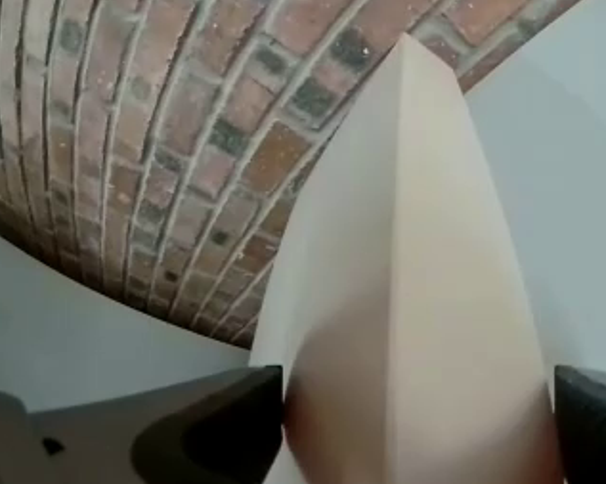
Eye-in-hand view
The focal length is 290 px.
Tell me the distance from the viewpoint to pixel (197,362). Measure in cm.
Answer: Pixel (197,362) sits about 60.4 cm away.
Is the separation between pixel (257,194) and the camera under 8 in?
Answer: No.
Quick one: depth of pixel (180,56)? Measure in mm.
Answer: Close to 291 mm.
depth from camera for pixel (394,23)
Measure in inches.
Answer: The camera is 8.8 in from pixel (394,23).
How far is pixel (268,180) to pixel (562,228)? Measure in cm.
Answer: Roughly 34.6 cm in a straight line.
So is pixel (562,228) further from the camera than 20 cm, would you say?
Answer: No.
